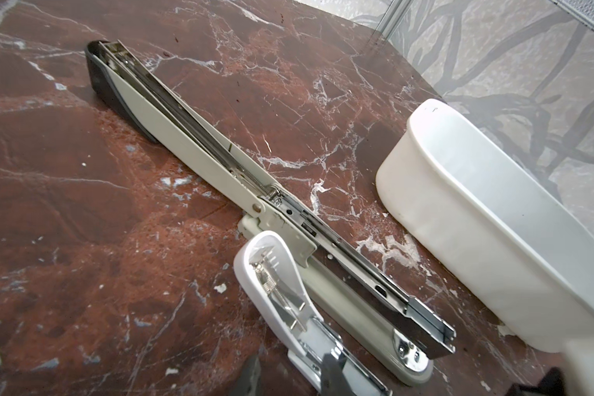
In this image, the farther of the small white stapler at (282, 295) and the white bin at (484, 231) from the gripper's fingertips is the white bin.
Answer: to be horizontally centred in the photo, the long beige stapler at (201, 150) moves right.
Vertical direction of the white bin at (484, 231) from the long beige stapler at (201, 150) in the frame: down
